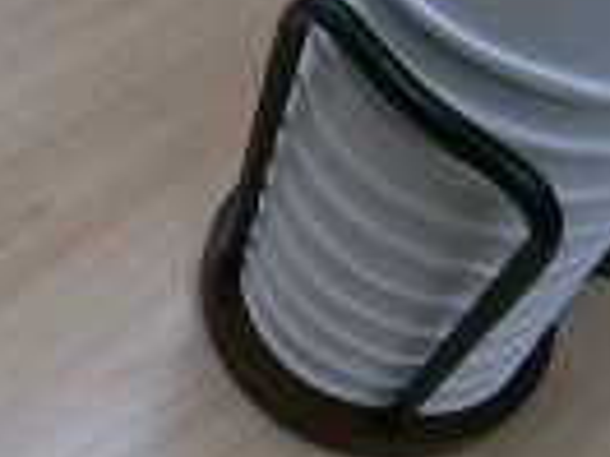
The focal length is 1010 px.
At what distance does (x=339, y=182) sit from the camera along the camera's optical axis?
0.220 m

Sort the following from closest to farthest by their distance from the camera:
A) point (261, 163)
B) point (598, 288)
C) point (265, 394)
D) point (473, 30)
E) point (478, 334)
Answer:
point (473, 30)
point (478, 334)
point (261, 163)
point (265, 394)
point (598, 288)

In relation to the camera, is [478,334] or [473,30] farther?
[478,334]

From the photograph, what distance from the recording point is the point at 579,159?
0.622 feet

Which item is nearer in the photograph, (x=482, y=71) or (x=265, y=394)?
(x=482, y=71)

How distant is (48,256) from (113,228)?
2.2 centimetres

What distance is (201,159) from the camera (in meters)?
0.331

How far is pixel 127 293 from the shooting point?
0.967 feet

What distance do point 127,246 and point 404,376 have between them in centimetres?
9.8

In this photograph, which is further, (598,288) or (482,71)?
(598,288)

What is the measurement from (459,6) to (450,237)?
0.053 meters

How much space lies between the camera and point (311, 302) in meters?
0.252

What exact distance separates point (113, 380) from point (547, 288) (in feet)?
0.396

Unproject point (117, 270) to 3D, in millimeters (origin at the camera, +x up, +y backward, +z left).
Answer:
(-13, -299, 56)

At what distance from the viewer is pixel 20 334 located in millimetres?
279

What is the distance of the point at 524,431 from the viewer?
29.6 cm

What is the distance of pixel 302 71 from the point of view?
220 millimetres

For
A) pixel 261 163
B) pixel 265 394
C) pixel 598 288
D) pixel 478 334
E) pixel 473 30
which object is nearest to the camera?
pixel 473 30

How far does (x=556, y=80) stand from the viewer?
0.175 m

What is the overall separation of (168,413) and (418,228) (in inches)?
3.98

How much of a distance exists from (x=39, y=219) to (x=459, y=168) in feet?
0.506

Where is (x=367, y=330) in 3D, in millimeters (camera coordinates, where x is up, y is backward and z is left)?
(-25, -246, -15)

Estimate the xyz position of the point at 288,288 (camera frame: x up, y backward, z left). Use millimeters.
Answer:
(-16, -257, 5)
